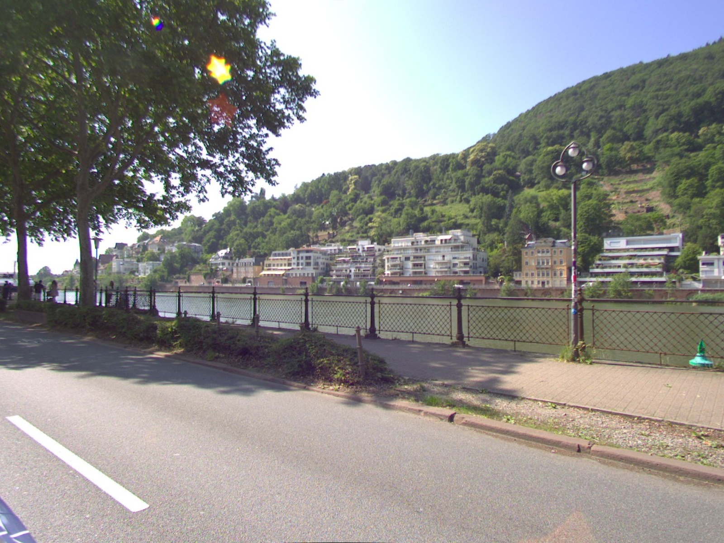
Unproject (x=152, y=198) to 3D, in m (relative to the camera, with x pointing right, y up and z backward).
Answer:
(-13.67, 4.59, -28.80)

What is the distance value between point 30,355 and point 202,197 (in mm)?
15915

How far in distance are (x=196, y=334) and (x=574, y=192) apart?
26.5 feet

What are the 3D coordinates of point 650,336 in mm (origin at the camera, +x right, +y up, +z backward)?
(5007, -1100, -8095)

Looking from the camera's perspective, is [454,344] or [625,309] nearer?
[625,309]

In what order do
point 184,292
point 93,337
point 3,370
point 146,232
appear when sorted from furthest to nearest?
point 146,232 > point 184,292 > point 93,337 > point 3,370

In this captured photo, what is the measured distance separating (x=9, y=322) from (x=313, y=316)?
14.2 meters

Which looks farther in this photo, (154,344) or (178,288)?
(178,288)

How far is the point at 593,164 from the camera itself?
27.2ft

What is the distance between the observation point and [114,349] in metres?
10.9

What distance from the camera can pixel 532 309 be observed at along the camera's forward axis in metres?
9.45

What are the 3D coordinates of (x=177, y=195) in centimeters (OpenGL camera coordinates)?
(-1201, 479, -2883)

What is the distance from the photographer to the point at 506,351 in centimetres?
940

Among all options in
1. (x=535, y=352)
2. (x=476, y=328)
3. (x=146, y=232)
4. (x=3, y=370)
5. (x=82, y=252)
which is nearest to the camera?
(x=3, y=370)

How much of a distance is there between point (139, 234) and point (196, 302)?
18113 mm

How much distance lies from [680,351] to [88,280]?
20.6 m

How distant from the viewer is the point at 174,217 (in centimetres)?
2871

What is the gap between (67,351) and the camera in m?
10.1

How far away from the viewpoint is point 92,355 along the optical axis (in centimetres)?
971

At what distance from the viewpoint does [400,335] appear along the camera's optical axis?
11.7m

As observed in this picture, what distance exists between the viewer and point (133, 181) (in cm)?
2851

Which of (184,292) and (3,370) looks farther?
(184,292)

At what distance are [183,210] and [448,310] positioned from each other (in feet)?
78.5
